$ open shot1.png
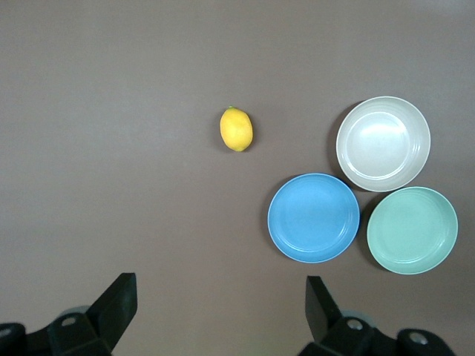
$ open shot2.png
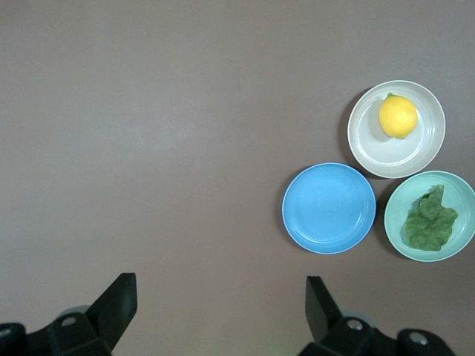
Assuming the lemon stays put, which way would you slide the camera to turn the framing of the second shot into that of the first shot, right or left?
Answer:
Right.
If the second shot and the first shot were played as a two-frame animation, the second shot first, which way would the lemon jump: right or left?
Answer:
Left.
